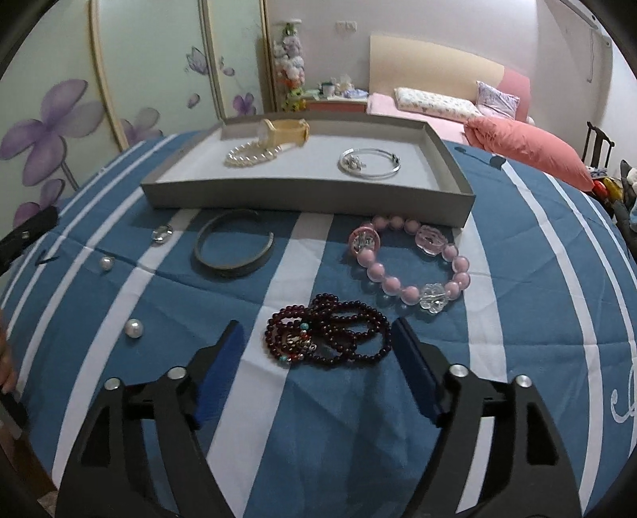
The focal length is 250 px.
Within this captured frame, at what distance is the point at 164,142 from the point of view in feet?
1.344

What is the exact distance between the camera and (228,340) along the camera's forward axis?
93 mm

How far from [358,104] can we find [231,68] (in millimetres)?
968

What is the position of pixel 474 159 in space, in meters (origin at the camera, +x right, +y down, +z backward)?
(0.232, -0.147, -0.288)

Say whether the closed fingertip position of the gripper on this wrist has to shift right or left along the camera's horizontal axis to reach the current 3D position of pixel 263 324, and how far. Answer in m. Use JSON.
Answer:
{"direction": "left", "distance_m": 0.033}

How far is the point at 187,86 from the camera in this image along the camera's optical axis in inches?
37.65

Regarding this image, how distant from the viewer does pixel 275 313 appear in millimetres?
141

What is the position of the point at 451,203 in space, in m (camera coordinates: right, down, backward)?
(0.104, -0.043, -0.169)

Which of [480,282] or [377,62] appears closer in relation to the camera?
[480,282]

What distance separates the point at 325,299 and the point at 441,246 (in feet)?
0.316

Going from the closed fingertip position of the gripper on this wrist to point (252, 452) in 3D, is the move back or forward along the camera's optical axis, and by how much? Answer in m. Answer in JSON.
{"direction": "back", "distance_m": 0.039}

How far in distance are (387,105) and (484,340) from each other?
1799 mm

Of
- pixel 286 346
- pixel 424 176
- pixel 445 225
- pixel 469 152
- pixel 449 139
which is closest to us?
pixel 286 346

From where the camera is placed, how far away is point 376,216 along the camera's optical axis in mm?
187

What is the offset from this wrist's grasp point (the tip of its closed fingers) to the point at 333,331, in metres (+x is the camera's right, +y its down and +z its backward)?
(0.007, 0.004, -0.002)

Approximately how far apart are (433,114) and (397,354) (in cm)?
176.2

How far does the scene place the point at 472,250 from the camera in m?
0.169

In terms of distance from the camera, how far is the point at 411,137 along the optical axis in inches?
12.00

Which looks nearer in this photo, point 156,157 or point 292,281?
point 292,281

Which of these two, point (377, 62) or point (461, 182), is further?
point (377, 62)

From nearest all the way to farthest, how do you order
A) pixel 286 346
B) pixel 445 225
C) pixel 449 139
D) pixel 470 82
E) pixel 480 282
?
pixel 286 346
pixel 480 282
pixel 445 225
pixel 449 139
pixel 470 82

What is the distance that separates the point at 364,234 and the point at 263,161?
0.576 ft

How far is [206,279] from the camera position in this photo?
163mm

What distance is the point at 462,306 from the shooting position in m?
0.138

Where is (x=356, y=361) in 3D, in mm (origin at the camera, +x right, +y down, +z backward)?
(20, 55, -122)

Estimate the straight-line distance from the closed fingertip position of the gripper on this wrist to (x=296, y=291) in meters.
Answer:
0.033

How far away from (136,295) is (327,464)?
17.7 centimetres
